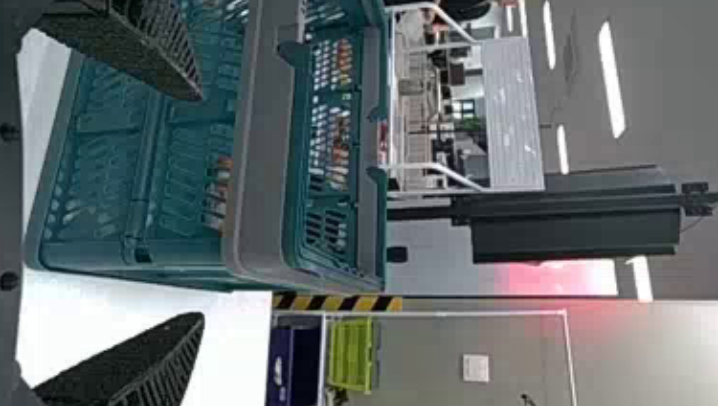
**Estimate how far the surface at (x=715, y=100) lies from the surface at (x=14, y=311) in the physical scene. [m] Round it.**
Approx. 3.8 m

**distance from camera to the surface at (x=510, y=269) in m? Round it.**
Approx. 2.2 m

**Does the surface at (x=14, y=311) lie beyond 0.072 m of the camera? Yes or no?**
Yes

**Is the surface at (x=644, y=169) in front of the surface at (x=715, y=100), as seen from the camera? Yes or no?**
Yes

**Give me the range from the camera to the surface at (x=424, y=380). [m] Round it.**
Approx. 2.1 m

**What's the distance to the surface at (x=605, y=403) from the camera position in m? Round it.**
Approx. 1.9 m

